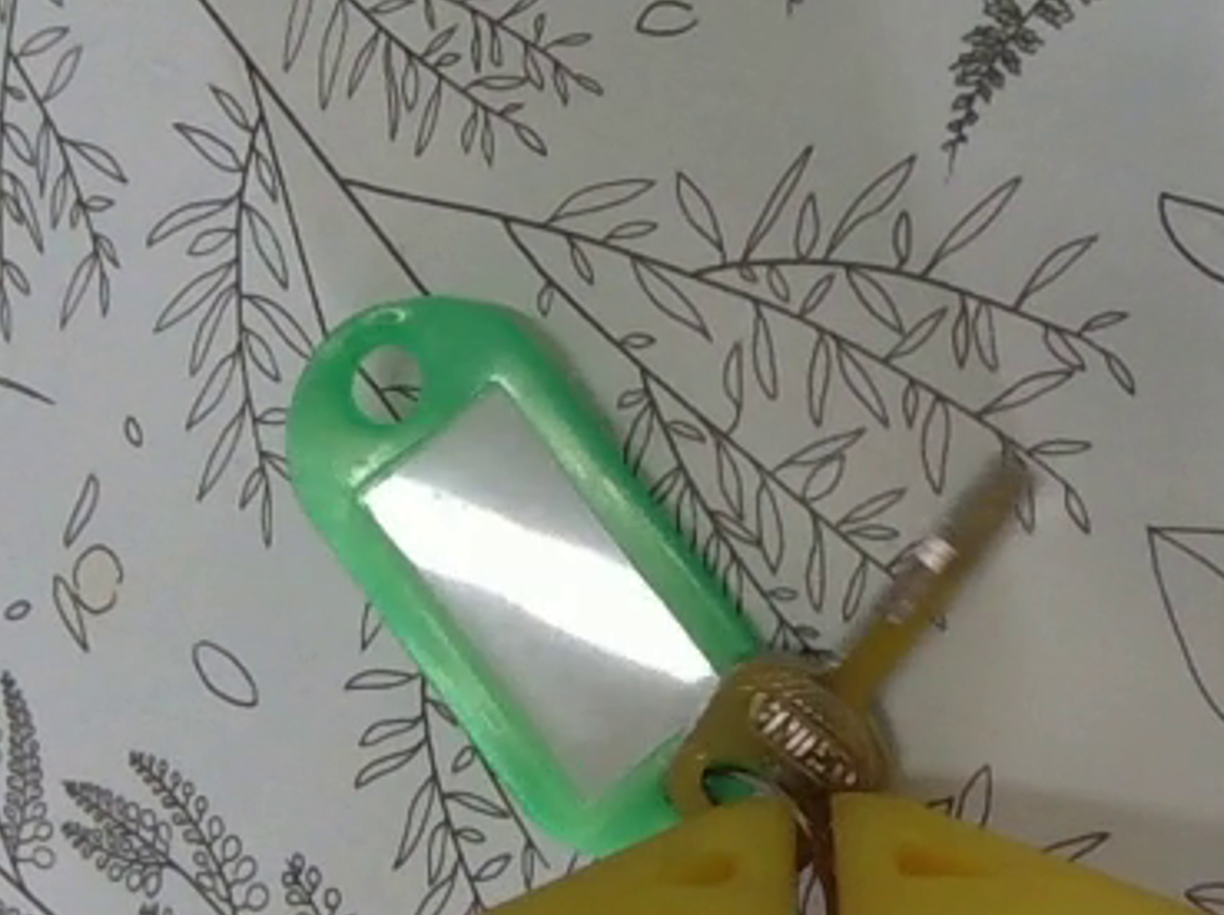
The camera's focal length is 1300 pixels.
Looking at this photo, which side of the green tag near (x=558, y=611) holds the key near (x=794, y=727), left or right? right
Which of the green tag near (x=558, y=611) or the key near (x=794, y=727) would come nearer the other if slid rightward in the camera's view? the green tag
